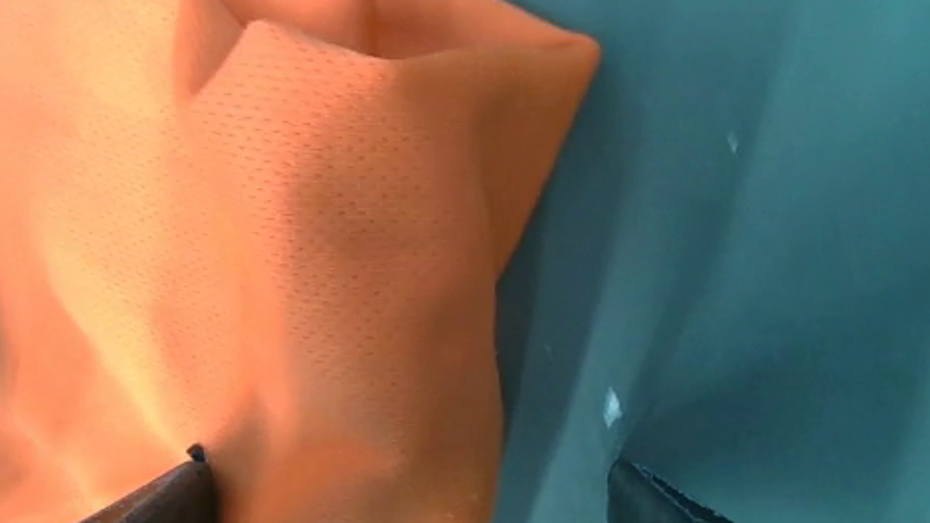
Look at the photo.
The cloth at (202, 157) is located 7 cm from the end effector's fingertips.
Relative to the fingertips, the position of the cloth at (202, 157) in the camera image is higher.
